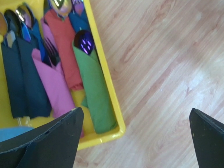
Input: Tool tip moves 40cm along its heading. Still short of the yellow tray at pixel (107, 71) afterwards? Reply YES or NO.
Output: NO
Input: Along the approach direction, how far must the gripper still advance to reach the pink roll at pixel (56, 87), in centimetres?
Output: 16.7cm
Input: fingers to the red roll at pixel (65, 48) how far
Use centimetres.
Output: 29.7cm
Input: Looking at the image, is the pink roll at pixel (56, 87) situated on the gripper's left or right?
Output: Left
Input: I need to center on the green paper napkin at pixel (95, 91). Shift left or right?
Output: Left
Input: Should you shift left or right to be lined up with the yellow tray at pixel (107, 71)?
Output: Left
